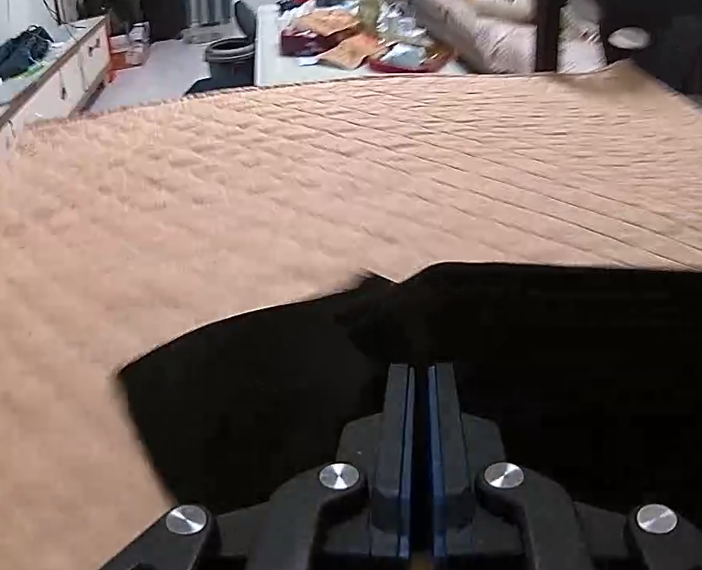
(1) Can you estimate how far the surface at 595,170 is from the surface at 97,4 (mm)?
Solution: 3455 millimetres
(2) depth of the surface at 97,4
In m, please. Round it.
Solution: 2.64 metres
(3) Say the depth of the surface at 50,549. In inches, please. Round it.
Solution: 7 inches
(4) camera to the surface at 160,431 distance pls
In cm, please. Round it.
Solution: 23 centimetres
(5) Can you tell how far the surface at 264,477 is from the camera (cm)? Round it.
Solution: 20 centimetres
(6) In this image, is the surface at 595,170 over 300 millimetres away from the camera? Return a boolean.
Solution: True
